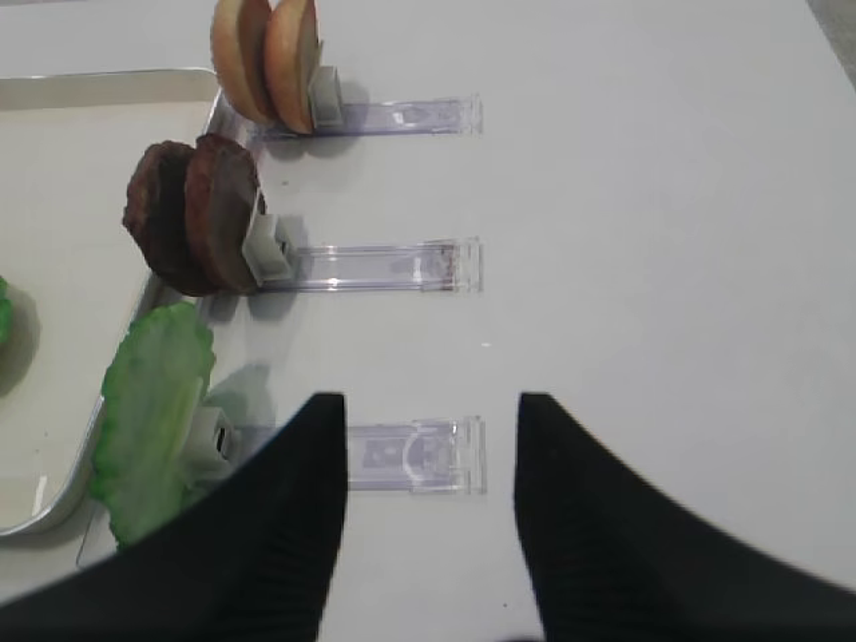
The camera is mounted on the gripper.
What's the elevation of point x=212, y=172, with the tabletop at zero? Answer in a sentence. Measured up from the tabletop, point x=212, y=172 is at 9.1cm.
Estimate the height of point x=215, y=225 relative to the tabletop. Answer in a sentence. Point x=215, y=225 is 7.4cm above the tabletop.
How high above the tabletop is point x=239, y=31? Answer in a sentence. Point x=239, y=31 is 8.9cm above the tabletop.
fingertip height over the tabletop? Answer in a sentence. To bring its tips level with the tabletop, the hand must descend 20.3cm.
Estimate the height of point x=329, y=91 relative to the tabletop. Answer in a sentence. Relative to the tabletop, the height of point x=329, y=91 is 2.8cm.
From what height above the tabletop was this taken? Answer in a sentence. The lens's height over the tabletop is 31.6cm.
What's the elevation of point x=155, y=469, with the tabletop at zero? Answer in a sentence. Measured up from the tabletop, point x=155, y=469 is at 6.2cm.
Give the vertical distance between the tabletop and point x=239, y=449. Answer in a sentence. Point x=239, y=449 is 0.0cm above the tabletop.
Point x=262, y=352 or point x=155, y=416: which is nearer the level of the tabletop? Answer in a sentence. Of point x=262, y=352 and point x=155, y=416, point x=262, y=352 is lower.
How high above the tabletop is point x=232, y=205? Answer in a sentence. Relative to the tabletop, the height of point x=232, y=205 is 6.3cm.
